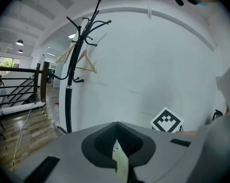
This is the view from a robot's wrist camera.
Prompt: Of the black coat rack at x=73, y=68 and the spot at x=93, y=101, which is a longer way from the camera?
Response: The spot at x=93, y=101.

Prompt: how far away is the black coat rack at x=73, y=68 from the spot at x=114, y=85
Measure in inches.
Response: Approx. 14.1 inches.

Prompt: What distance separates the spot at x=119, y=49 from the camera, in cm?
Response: Approx. 51.4 centimeters.

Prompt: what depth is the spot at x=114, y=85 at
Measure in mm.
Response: Approx. 543 millimeters.

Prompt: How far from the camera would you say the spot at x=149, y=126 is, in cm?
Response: Approx. 47.7 centimeters.

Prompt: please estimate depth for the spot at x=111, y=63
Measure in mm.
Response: Approx. 539 millimeters.

